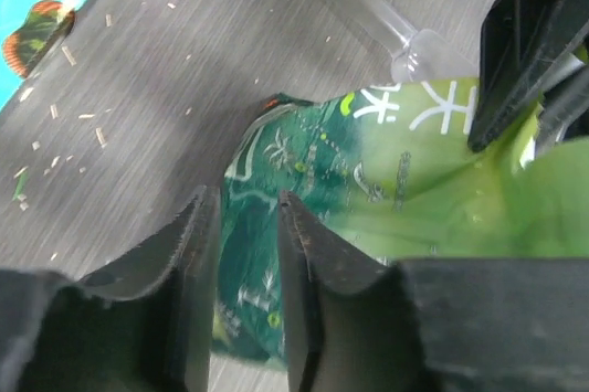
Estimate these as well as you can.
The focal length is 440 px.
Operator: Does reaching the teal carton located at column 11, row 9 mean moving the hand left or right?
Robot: left
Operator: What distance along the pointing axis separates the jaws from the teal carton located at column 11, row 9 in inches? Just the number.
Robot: 4.9
